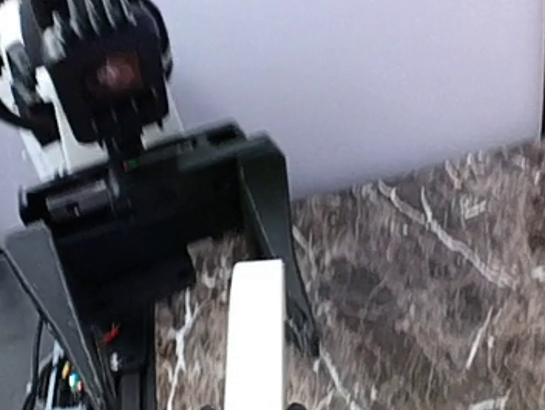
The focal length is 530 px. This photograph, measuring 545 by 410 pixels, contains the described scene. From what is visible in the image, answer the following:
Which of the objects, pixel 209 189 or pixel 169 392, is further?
pixel 169 392

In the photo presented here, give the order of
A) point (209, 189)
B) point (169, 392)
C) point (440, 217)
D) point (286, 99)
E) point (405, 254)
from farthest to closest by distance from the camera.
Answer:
1. point (286, 99)
2. point (440, 217)
3. point (405, 254)
4. point (169, 392)
5. point (209, 189)

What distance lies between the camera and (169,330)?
0.619m

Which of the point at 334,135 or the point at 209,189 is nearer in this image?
the point at 209,189

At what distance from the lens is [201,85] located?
72.9 cm

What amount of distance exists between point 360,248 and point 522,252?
214 mm

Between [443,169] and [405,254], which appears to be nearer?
[405,254]

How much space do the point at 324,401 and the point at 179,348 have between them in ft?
0.601

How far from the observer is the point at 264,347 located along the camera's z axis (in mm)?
90

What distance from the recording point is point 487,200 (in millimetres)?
725

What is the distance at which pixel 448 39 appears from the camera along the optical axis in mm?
772

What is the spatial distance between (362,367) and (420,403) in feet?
0.249

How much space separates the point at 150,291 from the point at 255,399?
15.4 centimetres

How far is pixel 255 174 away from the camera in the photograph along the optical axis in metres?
0.207

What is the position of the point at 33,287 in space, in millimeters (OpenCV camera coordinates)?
(-84, 30, 172)

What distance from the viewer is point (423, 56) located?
776mm

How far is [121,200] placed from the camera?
0.651 ft

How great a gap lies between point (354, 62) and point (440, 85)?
6.31 inches

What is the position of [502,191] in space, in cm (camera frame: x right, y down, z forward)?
(34.1, -1.6, 73.5)

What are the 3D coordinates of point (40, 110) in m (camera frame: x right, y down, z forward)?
(-0.140, -0.055, 0.295)

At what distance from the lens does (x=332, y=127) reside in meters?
0.803

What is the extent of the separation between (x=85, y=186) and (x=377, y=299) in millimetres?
466

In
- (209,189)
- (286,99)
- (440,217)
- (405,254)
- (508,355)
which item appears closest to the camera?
(209,189)
